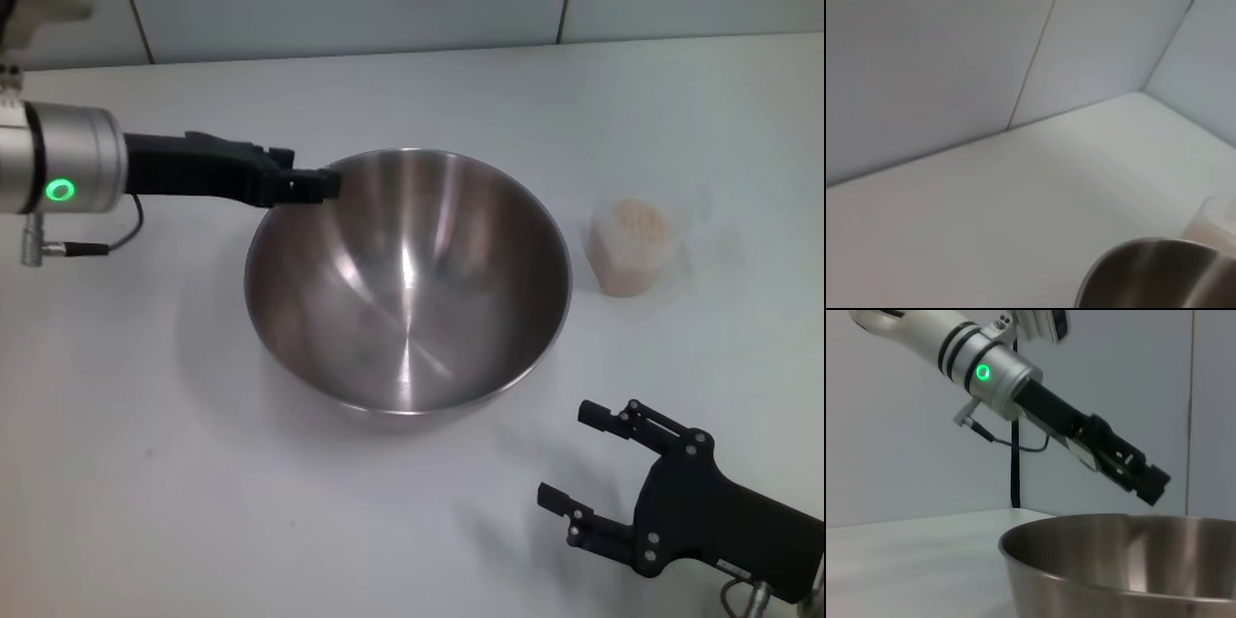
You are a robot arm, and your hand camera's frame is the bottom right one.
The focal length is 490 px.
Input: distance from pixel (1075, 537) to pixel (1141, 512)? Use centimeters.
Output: roughly 36.8cm
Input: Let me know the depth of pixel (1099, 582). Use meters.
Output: Estimated at 0.401m.
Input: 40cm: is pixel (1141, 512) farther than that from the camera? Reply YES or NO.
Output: YES
